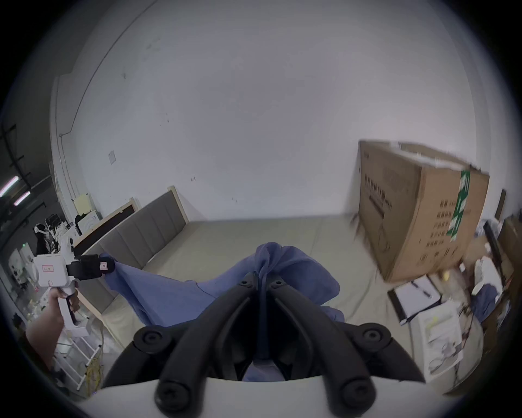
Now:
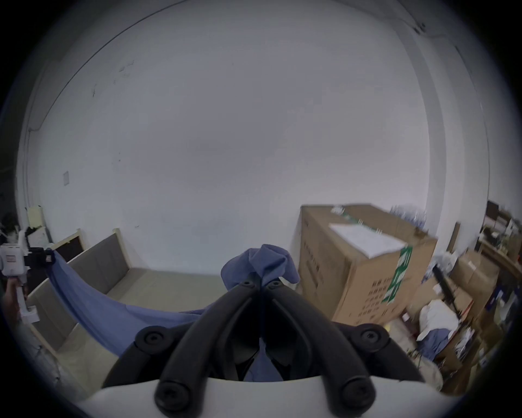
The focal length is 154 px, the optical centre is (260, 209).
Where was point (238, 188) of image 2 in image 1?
[295, 124]
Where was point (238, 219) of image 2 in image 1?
[297, 156]
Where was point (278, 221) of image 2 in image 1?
[337, 157]
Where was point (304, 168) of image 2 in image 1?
[357, 103]
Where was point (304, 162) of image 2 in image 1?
[356, 97]
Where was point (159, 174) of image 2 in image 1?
[212, 123]
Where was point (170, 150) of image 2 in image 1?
[221, 99]
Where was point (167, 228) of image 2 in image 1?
[224, 174]
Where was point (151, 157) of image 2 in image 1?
[201, 110]
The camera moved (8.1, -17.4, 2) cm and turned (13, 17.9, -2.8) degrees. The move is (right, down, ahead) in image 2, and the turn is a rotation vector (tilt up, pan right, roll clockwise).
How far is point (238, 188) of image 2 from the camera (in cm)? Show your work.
Same point in image 1: (295, 124)
Lens distortion: too large to triangulate
Estimated depth ~ 92.7 cm
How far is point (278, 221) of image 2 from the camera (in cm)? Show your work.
Same point in image 1: (337, 157)
Lens distortion: too large to triangulate
Estimated depth ~ 99.0 cm
